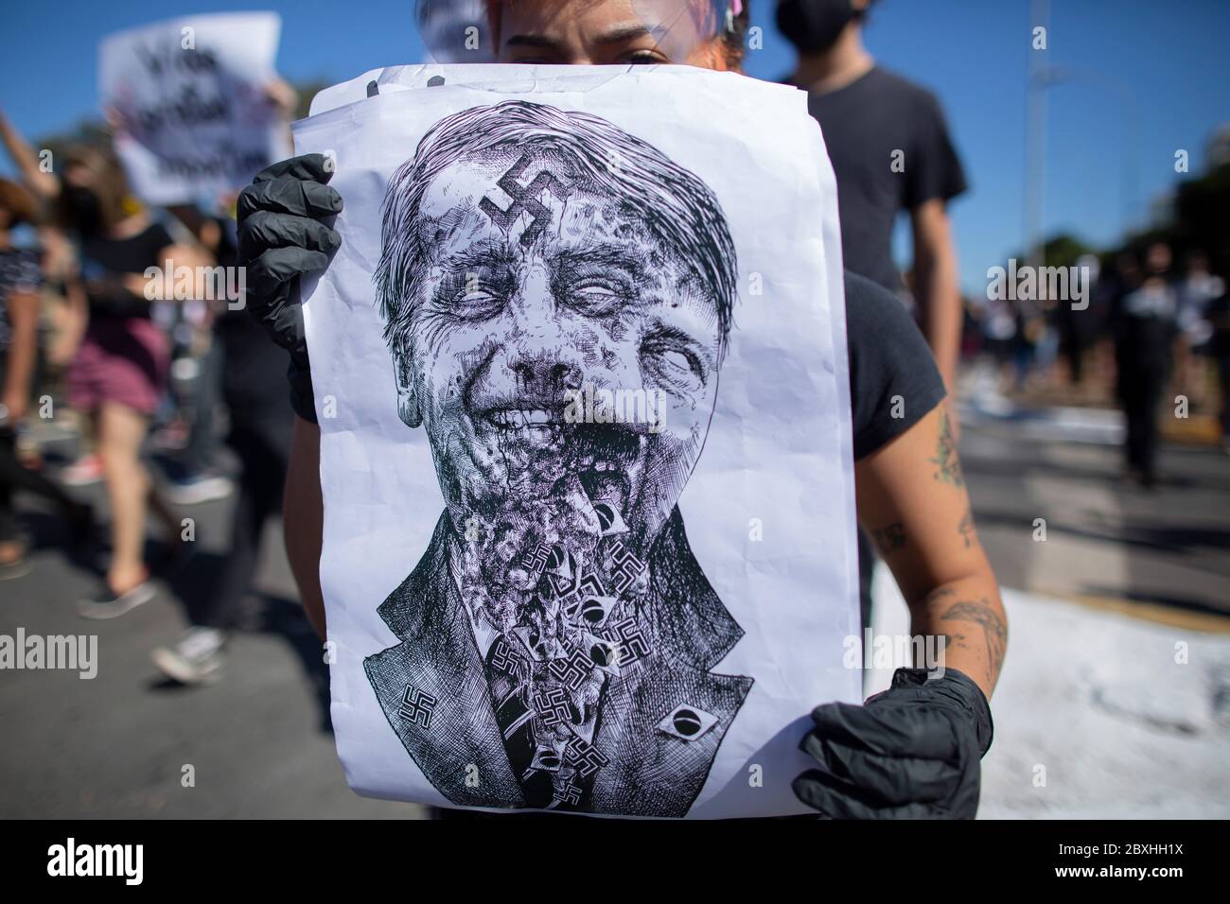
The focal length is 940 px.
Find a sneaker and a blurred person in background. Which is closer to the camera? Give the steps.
Sneaker: at (114, 601), depth ≈ 283.5 cm
Blurred person in background: at (245, 438), depth ≈ 230.9 cm
Compare the depths: 230.9 < 283.5
Closer to the camera: blurred person in background
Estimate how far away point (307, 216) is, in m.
0.763
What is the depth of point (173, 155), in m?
2.070
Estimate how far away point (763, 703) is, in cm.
70.7
